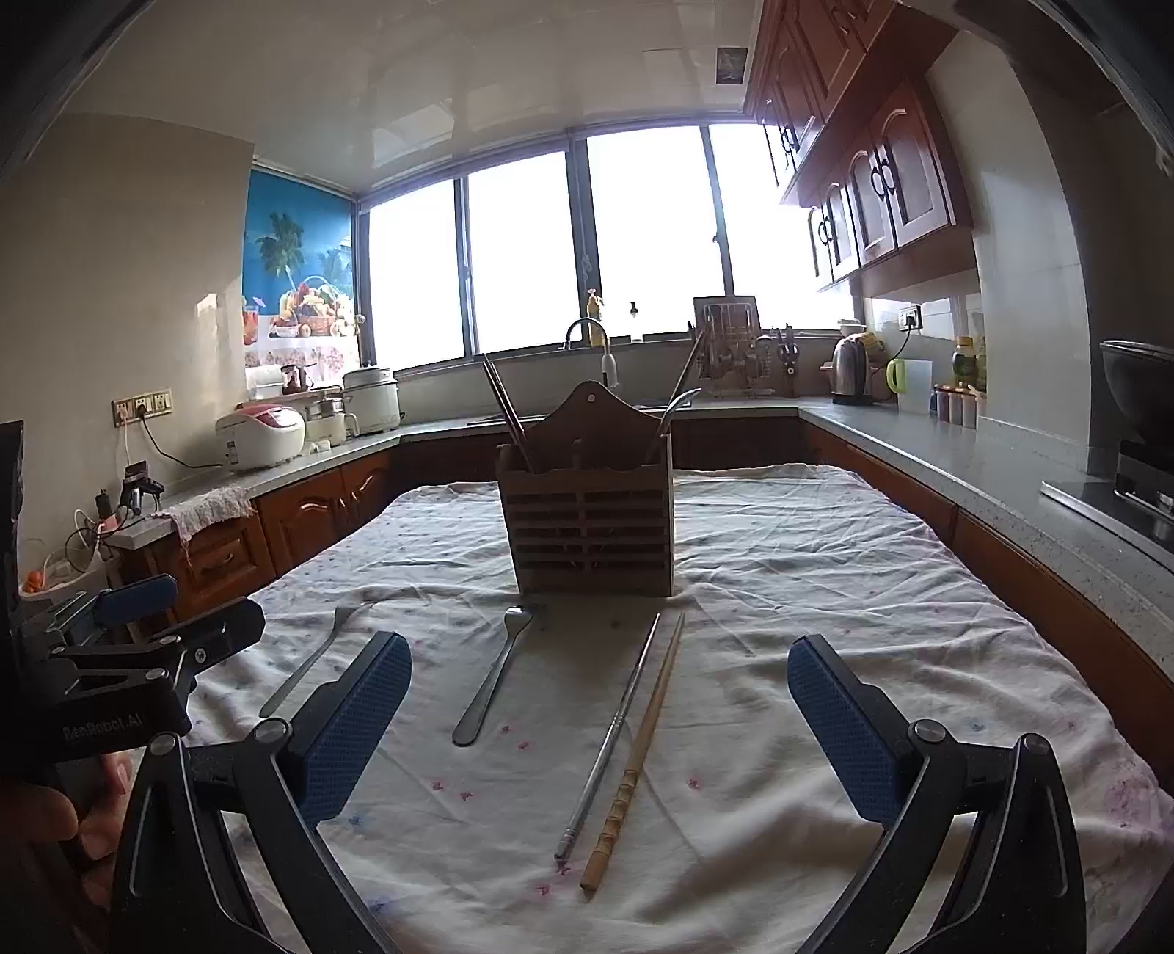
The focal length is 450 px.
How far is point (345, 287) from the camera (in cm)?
205.8
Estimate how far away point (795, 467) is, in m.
0.674
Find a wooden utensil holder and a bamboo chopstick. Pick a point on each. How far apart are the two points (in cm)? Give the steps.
Wooden utensil holder: at (585, 531), depth: about 38.1 cm
Bamboo chopstick: at (617, 813), depth: about 17.4 cm
Gap in the image plane: about 12.1 cm
Depth gap = 38.1 - 17.4 = 20.7 cm
Total distance = sqrt(gap in the image plane^2 + depth gap^2) = sqrt(12.1^2 + 20.7^2) = 24.0 cm
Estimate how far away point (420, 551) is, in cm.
53.5
